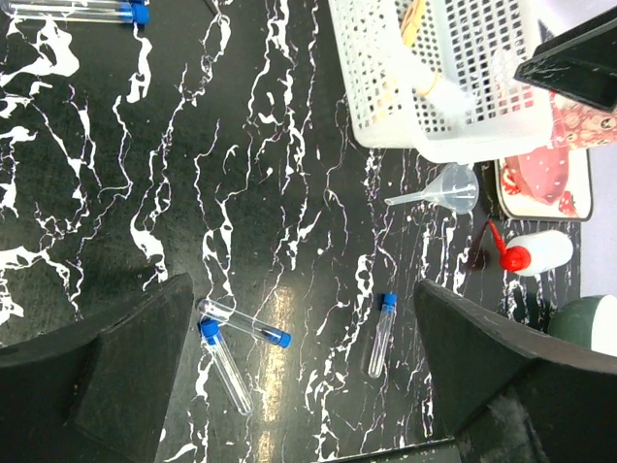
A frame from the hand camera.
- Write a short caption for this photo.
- Capped clear tubes and lab-style items on a black marble-patterned table, seen from a gripper's camera.
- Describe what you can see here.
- A dark tabletop with white veining holds several clear tubes with blue caps, a clear funnel, a white perforated basket and a white bottle with a red top, with dark gripper parts at the edges of the view.
- Can you measure the funnel at (454, 188) to pixel (469, 402)? (Unit: cm) Format: JSON
- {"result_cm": 37.0}
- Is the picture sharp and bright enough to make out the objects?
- Yes, it is well lit and mostly clear, with some glare reflecting off the shiny tabletop.
